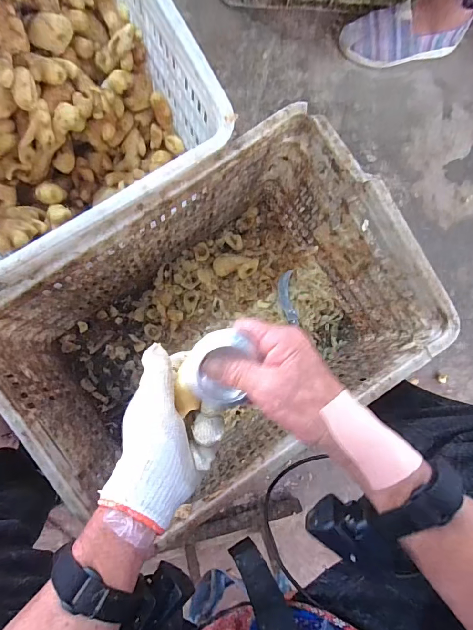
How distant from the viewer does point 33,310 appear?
493mm

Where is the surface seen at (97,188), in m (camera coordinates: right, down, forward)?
(-0.236, -0.208, 0.641)

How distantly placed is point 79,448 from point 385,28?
3.028ft

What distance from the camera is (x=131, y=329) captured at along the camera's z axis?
68.9 centimetres

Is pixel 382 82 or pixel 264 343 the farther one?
pixel 382 82

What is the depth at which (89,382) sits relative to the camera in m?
0.667

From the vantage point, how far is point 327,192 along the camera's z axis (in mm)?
550

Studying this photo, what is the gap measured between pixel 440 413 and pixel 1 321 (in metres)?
0.544

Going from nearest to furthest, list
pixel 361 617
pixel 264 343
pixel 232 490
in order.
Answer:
pixel 264 343, pixel 361 617, pixel 232 490

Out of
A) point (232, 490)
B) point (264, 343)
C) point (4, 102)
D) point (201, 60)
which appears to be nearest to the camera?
point (264, 343)

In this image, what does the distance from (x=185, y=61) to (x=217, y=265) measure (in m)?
0.303

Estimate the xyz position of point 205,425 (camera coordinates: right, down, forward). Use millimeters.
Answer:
(-27, 95, 310)

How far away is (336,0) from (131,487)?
3.146 feet

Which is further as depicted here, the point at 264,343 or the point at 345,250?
the point at 345,250

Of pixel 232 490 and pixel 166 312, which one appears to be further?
pixel 166 312

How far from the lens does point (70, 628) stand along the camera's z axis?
224 millimetres

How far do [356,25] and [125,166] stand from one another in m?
0.535

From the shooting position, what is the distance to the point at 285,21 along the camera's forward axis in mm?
809

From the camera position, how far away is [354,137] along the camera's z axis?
80.3 centimetres

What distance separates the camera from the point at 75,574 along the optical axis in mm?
241

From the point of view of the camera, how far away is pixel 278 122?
1.590ft

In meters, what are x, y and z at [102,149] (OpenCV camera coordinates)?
(-0.221, -0.266, 0.631)

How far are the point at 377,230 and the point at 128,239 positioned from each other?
32.2cm
